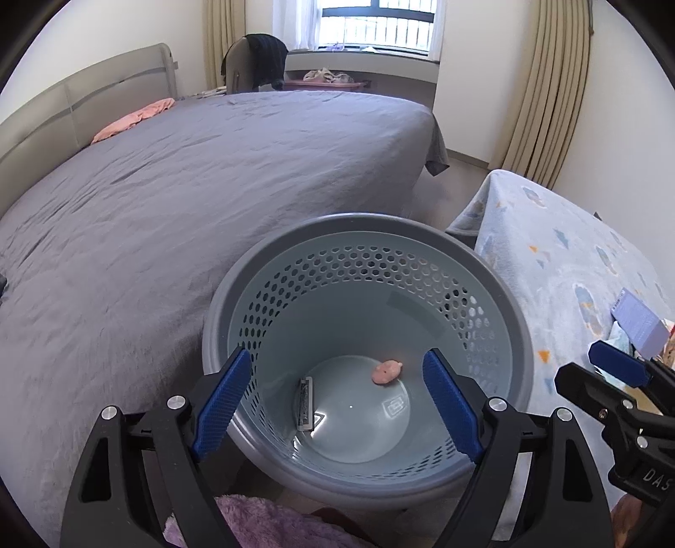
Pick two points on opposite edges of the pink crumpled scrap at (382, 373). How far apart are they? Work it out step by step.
Actual size ~ 5.5 cm
Edges: (371, 380), (402, 364)
Size in the image = sqrt((402 - 371)**2 + (380 - 364)**2) = 35 px
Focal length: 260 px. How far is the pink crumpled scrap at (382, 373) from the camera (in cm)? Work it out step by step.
Depth = focal length * actual size / size in the image = 260 * 5.5 / 35 = 40.9 cm
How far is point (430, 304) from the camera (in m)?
0.301
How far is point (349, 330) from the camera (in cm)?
38.0
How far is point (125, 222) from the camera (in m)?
0.241
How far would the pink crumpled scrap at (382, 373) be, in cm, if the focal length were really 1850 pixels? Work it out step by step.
Depth = focal length * actual size / size in the image = 1850 * 5.5 / 35 = 290.7 cm
